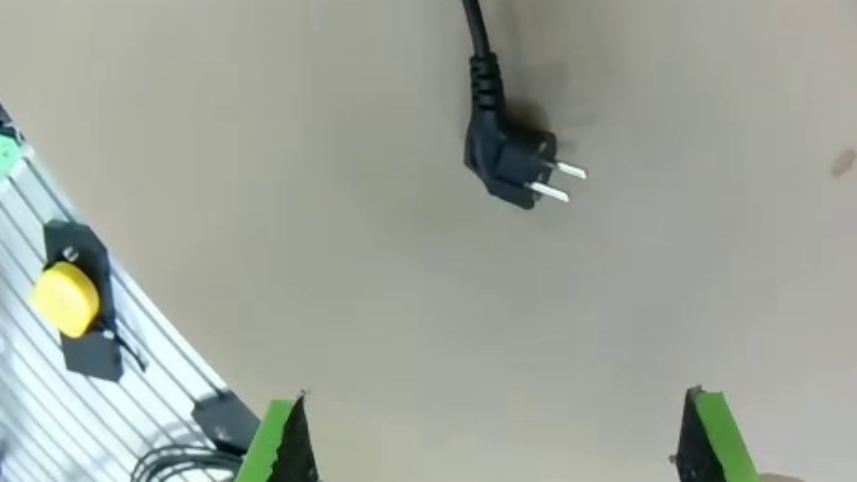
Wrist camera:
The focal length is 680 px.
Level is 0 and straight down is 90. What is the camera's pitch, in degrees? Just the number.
65
